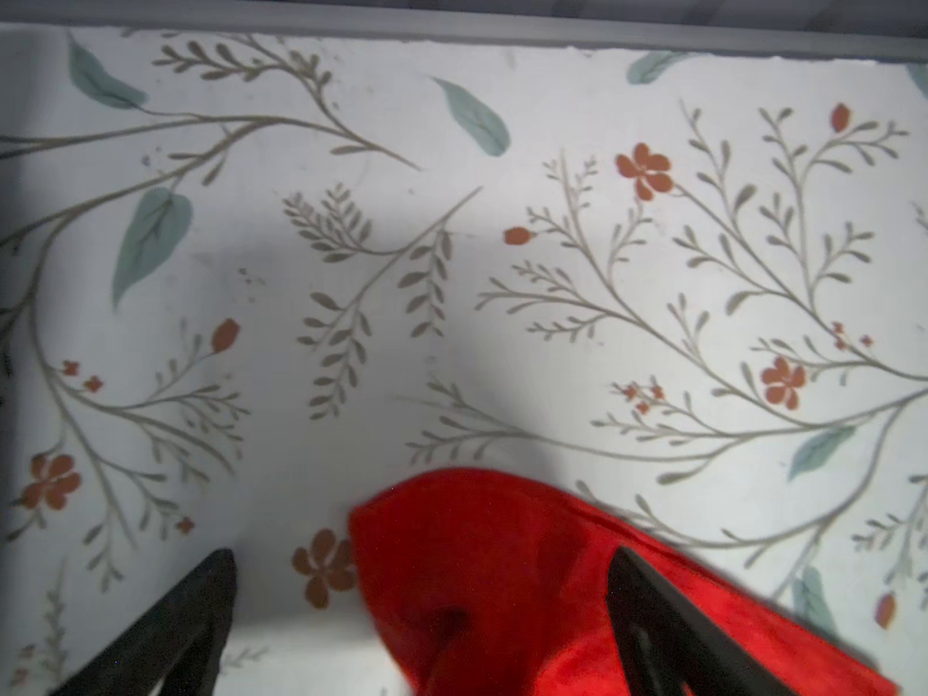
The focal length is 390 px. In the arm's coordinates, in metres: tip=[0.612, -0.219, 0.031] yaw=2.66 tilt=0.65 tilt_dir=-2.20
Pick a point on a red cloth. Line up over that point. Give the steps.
Red cloth: pixel (484, 554)
Spot straight below the gripper: (413, 561)
Gap right in the picture ≈ 0.020 m
Gap up in the picture ≈ 0.001 m
Picture right, in the arm's axes = (cos(yaw), sin(yaw)) = (cos(2.66), sin(2.66)) = (-0.886, 0.463)
Picture up, in the arm's axes = (-sin(yaw), cos(yaw)) = (-0.463, -0.886)
Move = gap right × picture right + gap up × picture up = 0.020 × (-0.886, 0.463) + 0.001 × (-0.463, -0.886) = (-0.018, 0.008) m
Target = tip + move = (0.612, -0.219) + (-0.018, 0.008) = (0.594, -0.211) m
Distance to move = √((-0.018)² + 0.008²) = 0.01970 m
Lined up to begin with (within 0.02 m)? 0.01970 < 0.02, so yes
